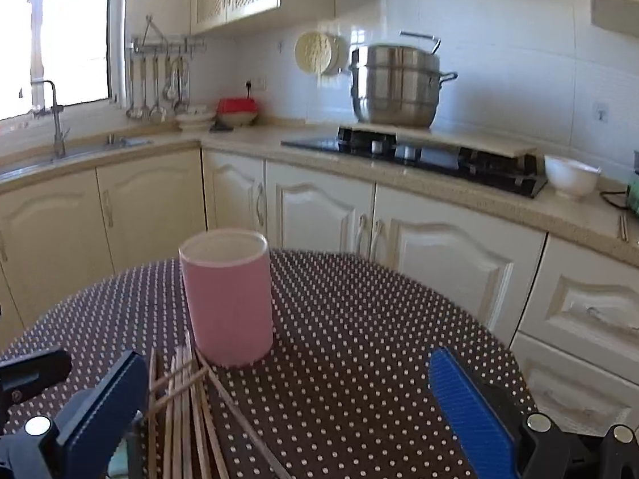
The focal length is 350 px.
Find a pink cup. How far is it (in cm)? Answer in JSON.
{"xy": [225, 264], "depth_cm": 28.5}
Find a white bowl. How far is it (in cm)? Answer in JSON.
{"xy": [575, 180], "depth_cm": 55.4}
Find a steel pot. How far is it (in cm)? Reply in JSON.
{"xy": [398, 83], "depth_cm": 86.5}
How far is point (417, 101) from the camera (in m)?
0.880
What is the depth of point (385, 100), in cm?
90.7
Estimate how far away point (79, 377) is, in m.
0.284
